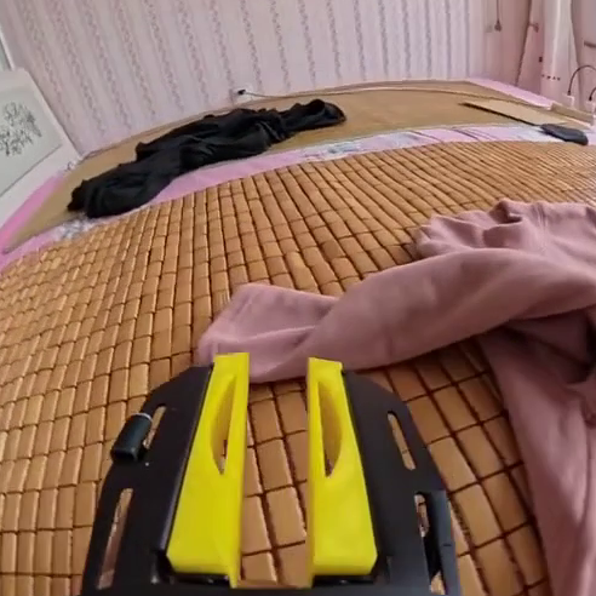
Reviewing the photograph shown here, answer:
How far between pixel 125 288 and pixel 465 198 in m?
0.551

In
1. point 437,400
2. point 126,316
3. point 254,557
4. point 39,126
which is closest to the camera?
point 254,557

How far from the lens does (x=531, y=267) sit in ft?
0.792

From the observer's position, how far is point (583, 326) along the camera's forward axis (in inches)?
9.31

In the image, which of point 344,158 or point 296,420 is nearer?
point 296,420

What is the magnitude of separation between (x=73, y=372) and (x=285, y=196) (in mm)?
432

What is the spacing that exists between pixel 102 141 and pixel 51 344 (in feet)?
4.815

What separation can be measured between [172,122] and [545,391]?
173.5 centimetres

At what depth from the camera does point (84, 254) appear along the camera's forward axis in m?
0.576

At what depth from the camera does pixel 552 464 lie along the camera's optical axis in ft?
0.630

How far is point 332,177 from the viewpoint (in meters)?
0.631

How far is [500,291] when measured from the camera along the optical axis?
0.249 metres

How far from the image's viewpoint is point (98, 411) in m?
0.302

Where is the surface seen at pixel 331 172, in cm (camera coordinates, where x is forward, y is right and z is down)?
(65.6, 6.6, -24.7)

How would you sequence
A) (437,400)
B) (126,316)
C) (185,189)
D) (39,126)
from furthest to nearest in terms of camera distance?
(39,126) → (185,189) → (126,316) → (437,400)

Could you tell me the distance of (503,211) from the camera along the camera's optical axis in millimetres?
448

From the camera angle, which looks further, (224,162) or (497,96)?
(497,96)

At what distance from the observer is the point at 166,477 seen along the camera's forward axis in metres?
0.069

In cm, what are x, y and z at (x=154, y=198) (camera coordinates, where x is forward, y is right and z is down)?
(72.7, -32.0, -23.5)

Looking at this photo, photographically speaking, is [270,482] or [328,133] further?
[328,133]

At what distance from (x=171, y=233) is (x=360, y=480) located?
0.562 m

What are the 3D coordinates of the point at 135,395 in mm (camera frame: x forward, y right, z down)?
(311, -165, 95)

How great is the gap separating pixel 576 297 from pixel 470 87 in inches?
65.26
